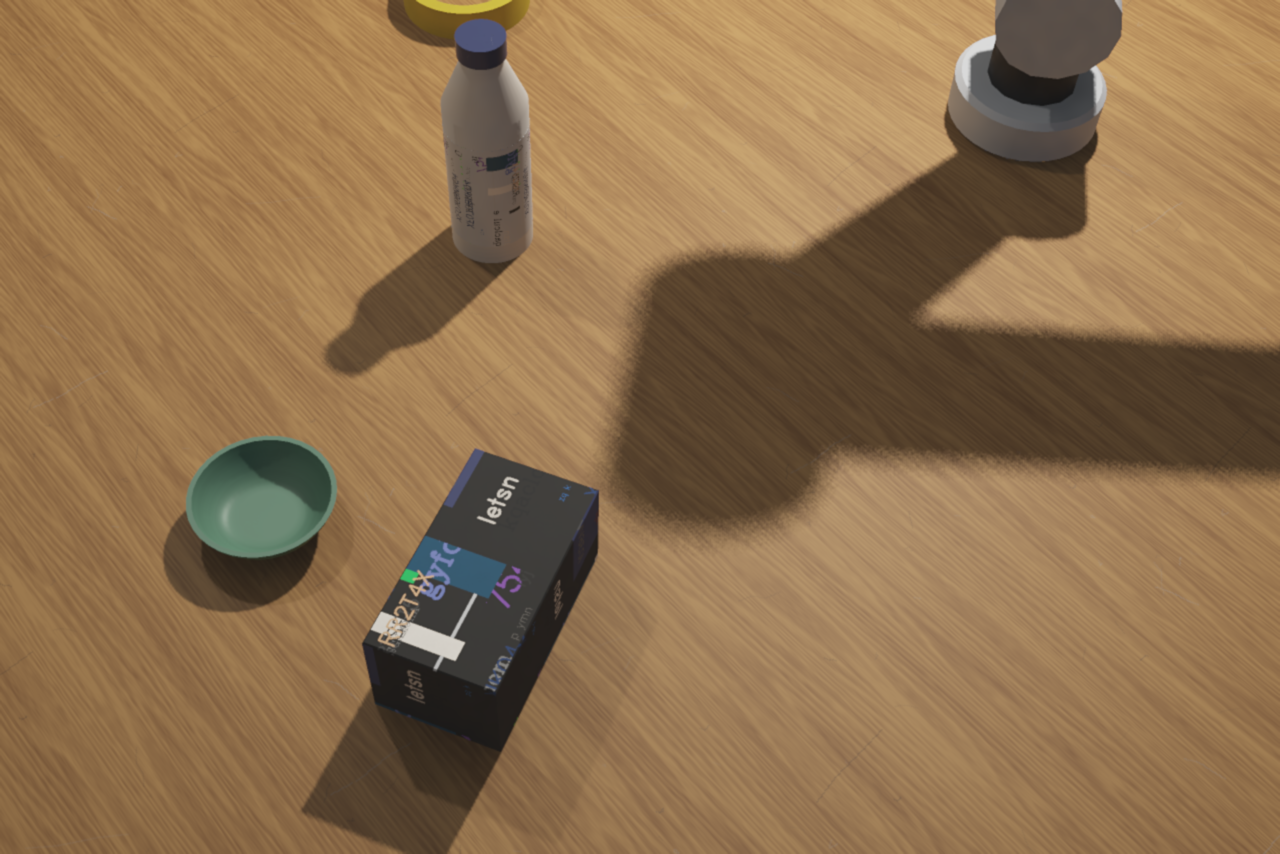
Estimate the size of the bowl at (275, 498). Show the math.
Actual span ≈ 8.2 cm
Edges: (186, 498), (335, 498)
Span in pixels = 335 − 186 = 149 px
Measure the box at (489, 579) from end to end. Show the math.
Actual span ≈ 14.5 cm
Edges: (420, 721), (543, 471)
Span in pixels = √((543 − 420)² + (721 − 471)²) = 279 px
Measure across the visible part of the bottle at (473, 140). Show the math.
Actual span ≈ 5.1 cm
Edges: (444, 142), (529, 139)
Span in pixels = √((529 − 444)² + (142 − 139)²) = 85 px
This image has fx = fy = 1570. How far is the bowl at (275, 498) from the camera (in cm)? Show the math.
Distance from the camera = focal length × actual span / span in pixels = 1570 × 8.2 / 149 = 86.4 cm
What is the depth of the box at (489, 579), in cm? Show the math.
Distance from the camera = focal length × actual span / span in pixels = 1570 × 14.5 / 279 = 81.6 cm
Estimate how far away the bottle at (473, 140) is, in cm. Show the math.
Distance from the camera = focal length × actual span / span in pixels = 1570 × 5.1 / 85 = 94.2 cm
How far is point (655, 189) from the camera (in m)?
1.065
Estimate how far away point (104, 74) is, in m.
1.121
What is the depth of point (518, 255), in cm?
102.3
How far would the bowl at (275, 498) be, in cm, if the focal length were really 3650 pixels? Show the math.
Distance from the camera = focal length × actual span / span in pixels = 3650 × 8.2 / 149 = 200.9 cm
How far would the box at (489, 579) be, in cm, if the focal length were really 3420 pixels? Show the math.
Distance from the camera = focal length × actual span / span in pixels = 3420 × 14.5 / 279 = 177.7 cm
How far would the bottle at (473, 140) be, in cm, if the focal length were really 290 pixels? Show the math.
Distance from the camera = focal length × actual span / span in pixels = 290 × 5.1 / 85 = 17.4 cm
